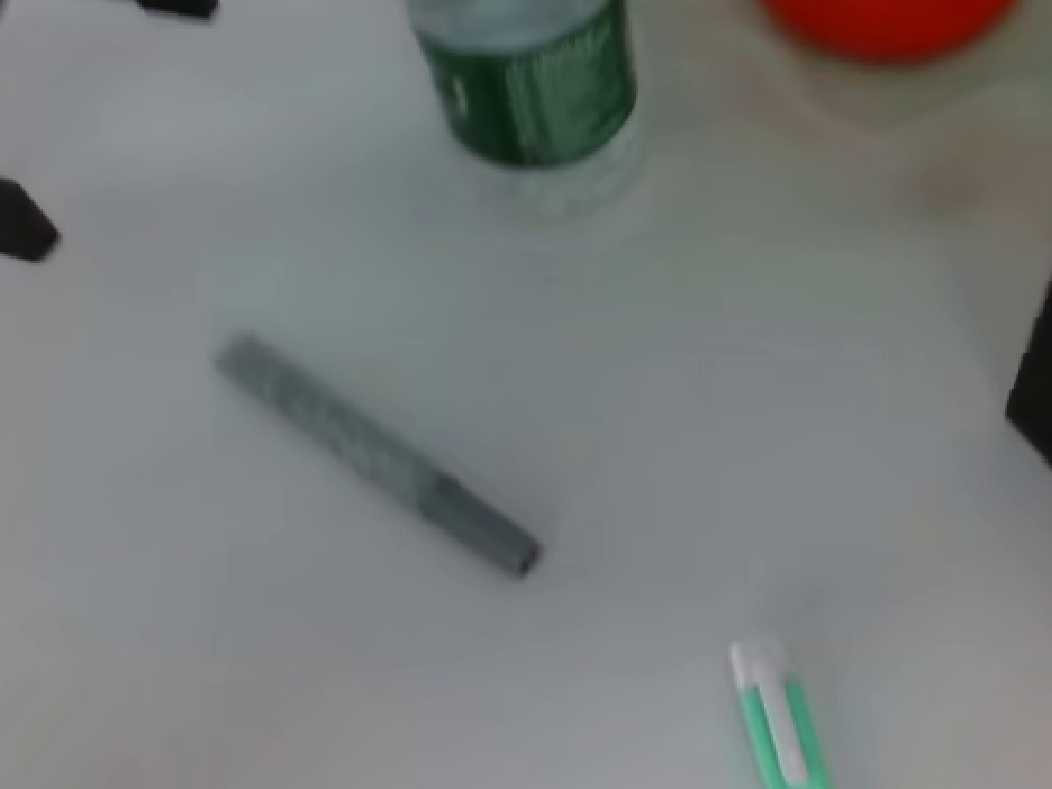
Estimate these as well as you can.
What distance is the knife at pixel 376,455 from the camera at?
37.0 centimetres

I need the width of the knife at pixel 376,455.
1.4 centimetres

